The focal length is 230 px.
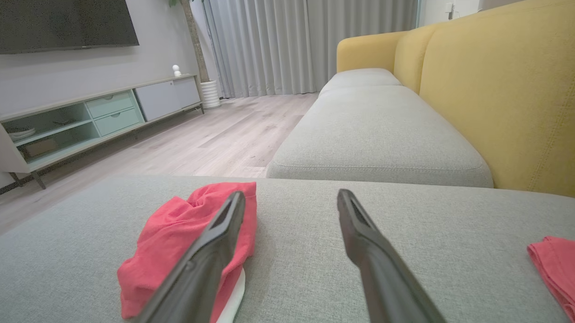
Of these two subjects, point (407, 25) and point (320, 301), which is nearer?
point (320, 301)

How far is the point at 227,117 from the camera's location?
273.8 centimetres

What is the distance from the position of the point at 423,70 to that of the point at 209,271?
1.558m

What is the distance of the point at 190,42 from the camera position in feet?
10.563

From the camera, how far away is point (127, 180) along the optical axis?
55.6cm

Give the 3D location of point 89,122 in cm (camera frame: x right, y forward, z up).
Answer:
(-156.5, 179.8, 30.8)

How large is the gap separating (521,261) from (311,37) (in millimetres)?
3562

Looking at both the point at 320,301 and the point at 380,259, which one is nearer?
the point at 380,259

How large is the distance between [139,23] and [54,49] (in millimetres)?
1015

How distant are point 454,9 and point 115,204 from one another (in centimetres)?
229.4

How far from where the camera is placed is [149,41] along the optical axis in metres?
2.638

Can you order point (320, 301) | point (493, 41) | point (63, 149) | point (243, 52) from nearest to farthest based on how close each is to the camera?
point (320, 301)
point (493, 41)
point (63, 149)
point (243, 52)

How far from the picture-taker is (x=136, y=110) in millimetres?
2124

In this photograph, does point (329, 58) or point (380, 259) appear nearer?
point (380, 259)

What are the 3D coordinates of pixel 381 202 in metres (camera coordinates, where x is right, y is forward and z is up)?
(0.147, 0.354, -0.065)

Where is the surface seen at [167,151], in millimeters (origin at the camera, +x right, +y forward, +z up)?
(-968, 1850, 75)

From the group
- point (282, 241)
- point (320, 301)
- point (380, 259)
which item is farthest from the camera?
point (282, 241)

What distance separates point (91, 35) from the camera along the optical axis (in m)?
1.987

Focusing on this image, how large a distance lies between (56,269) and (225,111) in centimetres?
292.2

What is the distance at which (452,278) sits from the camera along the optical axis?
8.64 inches

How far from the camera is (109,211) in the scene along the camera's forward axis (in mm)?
419

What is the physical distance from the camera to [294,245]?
0.280 m

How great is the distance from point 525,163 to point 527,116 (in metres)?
0.097
